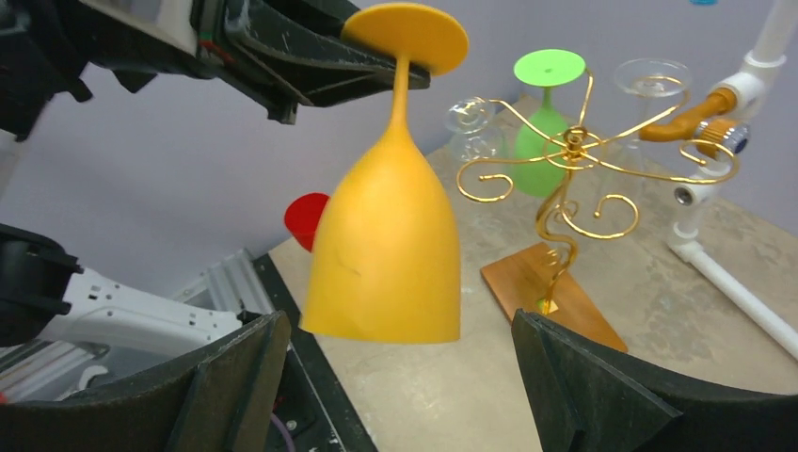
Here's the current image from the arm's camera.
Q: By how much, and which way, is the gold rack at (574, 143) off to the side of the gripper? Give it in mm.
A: right: 165
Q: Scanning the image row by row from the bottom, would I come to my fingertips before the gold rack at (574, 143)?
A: yes
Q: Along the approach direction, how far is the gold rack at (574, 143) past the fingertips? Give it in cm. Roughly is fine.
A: 25
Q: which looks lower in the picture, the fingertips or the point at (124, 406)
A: the point at (124, 406)
